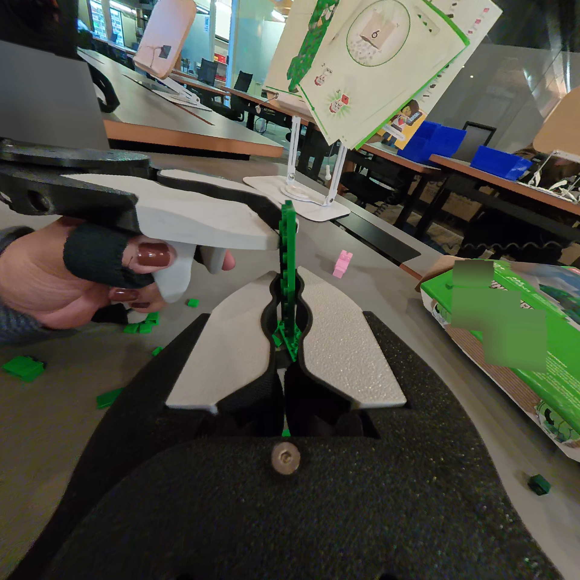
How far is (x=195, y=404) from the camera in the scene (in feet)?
0.209

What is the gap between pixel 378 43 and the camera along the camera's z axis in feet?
1.139

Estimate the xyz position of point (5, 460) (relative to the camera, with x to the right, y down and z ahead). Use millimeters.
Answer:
(-144, 87, 123)

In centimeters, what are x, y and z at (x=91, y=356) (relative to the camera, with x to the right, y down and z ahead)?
(-14.2, 4.7, 17.4)

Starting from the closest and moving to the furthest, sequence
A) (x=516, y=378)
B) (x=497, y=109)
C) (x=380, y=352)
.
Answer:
(x=380, y=352), (x=516, y=378), (x=497, y=109)

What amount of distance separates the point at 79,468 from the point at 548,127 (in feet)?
5.706

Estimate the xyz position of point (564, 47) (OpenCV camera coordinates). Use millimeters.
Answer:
(2785, -2463, 2470)

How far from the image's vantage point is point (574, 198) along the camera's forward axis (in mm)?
1231

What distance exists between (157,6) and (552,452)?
151.5 cm

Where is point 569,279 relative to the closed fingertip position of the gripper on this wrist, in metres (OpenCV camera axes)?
(0.393, -0.005, 0.197)

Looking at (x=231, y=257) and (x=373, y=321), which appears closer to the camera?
(x=373, y=321)

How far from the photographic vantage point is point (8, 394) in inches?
5.69

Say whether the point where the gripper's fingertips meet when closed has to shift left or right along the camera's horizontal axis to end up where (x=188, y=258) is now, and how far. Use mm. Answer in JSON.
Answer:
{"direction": "left", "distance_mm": 48}

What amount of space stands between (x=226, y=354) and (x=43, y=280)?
0.379ft

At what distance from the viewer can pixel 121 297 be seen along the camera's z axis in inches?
5.94

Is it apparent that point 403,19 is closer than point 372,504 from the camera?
No

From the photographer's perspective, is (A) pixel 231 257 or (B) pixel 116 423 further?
(A) pixel 231 257

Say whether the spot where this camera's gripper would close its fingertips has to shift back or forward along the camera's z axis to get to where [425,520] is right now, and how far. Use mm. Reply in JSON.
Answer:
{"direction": "back", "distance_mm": 102}

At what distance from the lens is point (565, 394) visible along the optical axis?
19.9 cm

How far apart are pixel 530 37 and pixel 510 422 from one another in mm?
4312

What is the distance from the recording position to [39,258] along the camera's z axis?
0.383 feet

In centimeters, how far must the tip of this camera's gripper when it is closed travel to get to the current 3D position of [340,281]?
20.2

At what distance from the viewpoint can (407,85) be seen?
0.340m

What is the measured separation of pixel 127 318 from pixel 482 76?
4331mm

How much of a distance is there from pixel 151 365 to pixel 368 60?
0.478 m

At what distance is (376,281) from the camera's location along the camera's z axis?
36.1 centimetres

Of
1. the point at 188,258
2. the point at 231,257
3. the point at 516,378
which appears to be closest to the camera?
the point at 188,258
